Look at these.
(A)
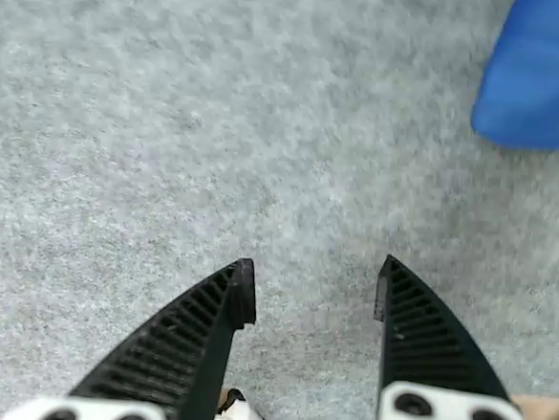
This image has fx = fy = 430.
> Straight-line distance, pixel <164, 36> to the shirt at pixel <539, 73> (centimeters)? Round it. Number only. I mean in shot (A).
14
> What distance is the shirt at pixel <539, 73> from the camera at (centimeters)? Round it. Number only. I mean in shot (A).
15
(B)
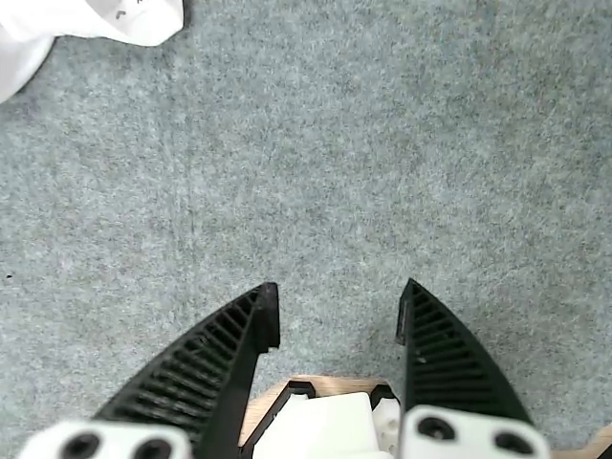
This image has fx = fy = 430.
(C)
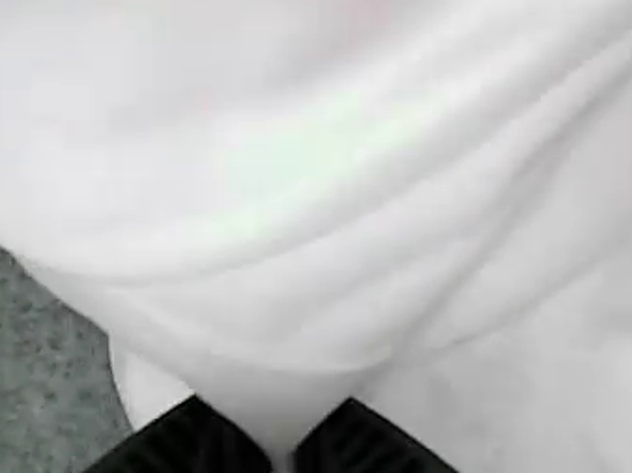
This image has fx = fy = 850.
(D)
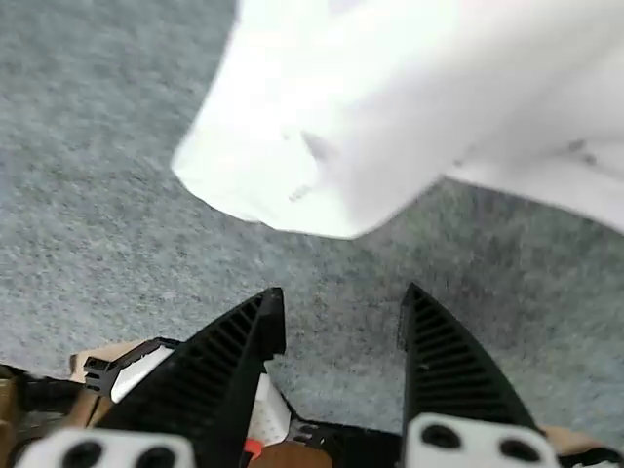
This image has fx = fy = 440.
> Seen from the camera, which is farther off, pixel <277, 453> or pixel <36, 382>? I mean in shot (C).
pixel <36, 382>
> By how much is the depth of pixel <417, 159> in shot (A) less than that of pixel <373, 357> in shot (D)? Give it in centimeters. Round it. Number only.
3
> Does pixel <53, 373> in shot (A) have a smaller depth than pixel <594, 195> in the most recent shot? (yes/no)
No
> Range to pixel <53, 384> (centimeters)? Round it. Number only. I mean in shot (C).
17
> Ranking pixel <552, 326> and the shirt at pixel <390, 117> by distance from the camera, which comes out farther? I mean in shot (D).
pixel <552, 326>
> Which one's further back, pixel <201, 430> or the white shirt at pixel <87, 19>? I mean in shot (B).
white shirt at pixel <87, 19>
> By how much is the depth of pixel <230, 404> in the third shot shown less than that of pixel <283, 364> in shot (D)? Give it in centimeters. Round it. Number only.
13
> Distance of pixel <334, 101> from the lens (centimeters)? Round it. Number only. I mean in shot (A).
19
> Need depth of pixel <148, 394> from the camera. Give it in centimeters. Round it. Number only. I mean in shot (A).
8
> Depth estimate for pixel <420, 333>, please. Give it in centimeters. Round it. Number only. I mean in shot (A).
10
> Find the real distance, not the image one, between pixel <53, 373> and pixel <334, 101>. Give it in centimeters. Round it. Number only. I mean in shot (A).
24
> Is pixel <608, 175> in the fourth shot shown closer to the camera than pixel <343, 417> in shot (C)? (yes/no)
No
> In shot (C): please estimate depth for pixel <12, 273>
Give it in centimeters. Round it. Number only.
16
